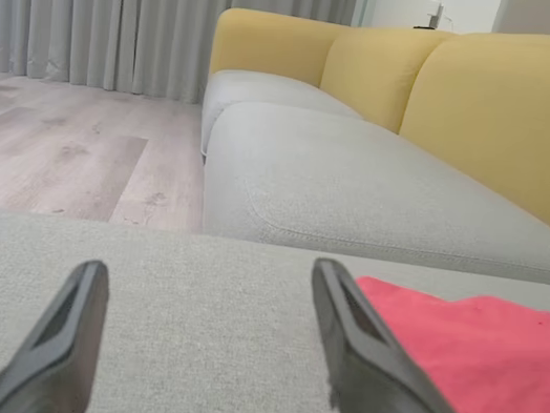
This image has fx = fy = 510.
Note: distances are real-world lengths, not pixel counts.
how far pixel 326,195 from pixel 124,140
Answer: Around 5.7 feet
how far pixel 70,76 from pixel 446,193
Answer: Around 10.7 feet
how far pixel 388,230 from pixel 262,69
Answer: Around 7.5 feet
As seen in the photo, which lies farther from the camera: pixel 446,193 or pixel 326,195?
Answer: Pixel 446,193
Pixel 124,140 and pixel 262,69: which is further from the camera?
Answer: Pixel 262,69
